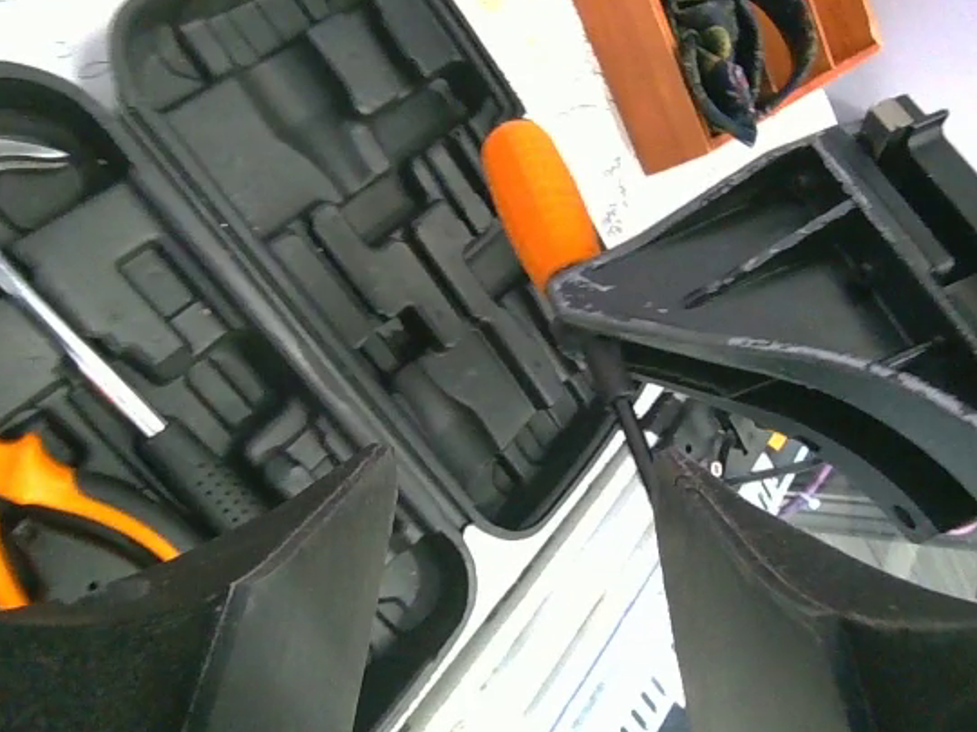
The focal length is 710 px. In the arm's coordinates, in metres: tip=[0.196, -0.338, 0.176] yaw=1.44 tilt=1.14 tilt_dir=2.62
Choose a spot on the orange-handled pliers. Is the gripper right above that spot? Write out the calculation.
Orange-handled pliers: at (17, 472)
Spot straight below the gripper: (281, 455)
Error right in the image ≈ -0.079 m
Error up in the image ≈ -0.005 m
Image right, in the arm's axes = (cos(yaw), sin(yaw)) = (cos(1.44), sin(1.44)) = (0.130, 0.991)
Image up, in the arm's axes = (-sin(yaw), cos(yaw)) = (-0.991, 0.130)
Move = error right * image right + error up * image up = -0.079 * (0.130, 0.991) + (-0.005) * (-0.991, 0.130) = (-0.005, -0.079) m
Goal = tip + move = (0.196, -0.338) + (-0.005, -0.079) = (0.191, -0.417) m
Distance to move = sqrt((-0.005)^2 + (-0.079)^2) = 0.079 m
Lined up (within 0.02 m)? 0.079 >= 0.02, so no
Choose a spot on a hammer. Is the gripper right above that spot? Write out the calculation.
Hammer: at (190, 469)
Spot straight below the gripper: (281, 455)
Error right in the image ≈ -0.031 m
Error up in the image ≈ -0.005 m
Image right, in the arm's axes = (cos(yaw), sin(yaw)) = (cos(1.44), sin(1.44)) = (0.130, 0.991)
Image up, in the arm's axes = (-sin(yaw), cos(yaw)) = (-0.991, 0.130)
Move = error right * image right + error up * image up = -0.031 * (0.130, 0.991) + (-0.005) * (-0.991, 0.130) = (0.001, -0.031) m
Goal = tip + move = (0.196, -0.338) + (0.001, -0.031) = (0.197, -0.369) m
Distance to move = sqrt(0.001^2 + (-0.031)^2) = 0.031 m
Lined up (within 0.02 m)? 0.031 >= 0.02, so no
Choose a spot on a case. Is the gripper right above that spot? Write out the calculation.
Case: at (274, 241)
Spot straight below the gripper: (281, 455)
Error right in the image ≈ -0.007 m
Error up in the image ≈ 0.079 m
Image right, in the arm's axes = (cos(yaw), sin(yaw)) = (cos(1.44), sin(1.44)) = (0.130, 0.991)
Image up, in the arm's axes = (-sin(yaw), cos(yaw)) = (-0.991, 0.130)
Move = error right * image right + error up * image up = -0.007 * (0.130, 0.991) + 0.079 * (-0.991, 0.130) = (-0.079, 0.003) m
Goal = tip + move = (0.196, -0.338) + (-0.079, 0.003) = (0.117, -0.335) m
Distance to move = sqrt((-0.079)^2 + 0.003^2) = 0.079 m
Lined up (within 0.02 m)? 0.079 >= 0.02, so no
